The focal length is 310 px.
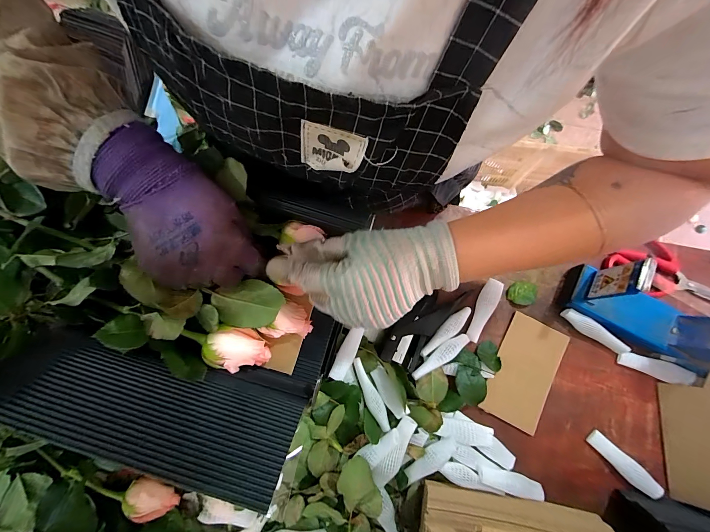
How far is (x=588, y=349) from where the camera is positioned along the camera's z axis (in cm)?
42.9

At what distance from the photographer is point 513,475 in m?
0.389

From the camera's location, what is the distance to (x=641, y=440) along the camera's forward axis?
40.3cm

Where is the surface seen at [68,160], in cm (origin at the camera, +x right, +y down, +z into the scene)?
(-19.3, -7.1, 21.1)

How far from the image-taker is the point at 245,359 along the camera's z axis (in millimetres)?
265

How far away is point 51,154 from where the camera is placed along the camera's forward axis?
0.674 feet

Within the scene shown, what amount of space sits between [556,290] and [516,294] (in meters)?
0.059

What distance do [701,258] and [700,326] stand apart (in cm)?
12.9

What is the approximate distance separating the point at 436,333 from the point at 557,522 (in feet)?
0.817

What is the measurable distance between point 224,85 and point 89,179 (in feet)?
0.418

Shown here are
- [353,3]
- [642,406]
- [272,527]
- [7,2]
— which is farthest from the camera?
[642,406]

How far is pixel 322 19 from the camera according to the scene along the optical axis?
16.0 cm

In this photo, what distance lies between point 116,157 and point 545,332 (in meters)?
0.501

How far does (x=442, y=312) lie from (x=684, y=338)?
305mm

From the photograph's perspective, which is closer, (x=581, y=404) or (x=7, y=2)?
(x=7, y=2)

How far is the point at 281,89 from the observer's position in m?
0.169

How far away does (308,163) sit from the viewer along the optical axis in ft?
0.738

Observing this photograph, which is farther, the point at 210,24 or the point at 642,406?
the point at 642,406

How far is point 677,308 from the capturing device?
16.13 inches

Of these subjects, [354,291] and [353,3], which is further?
[354,291]

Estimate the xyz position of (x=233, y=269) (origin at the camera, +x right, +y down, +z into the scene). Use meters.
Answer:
(-0.099, 0.003, 0.257)

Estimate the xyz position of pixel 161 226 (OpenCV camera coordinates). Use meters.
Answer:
(-0.138, -0.028, 0.224)

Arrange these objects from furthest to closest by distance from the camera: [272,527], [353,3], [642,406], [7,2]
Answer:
[642,406] → [272,527] → [7,2] → [353,3]
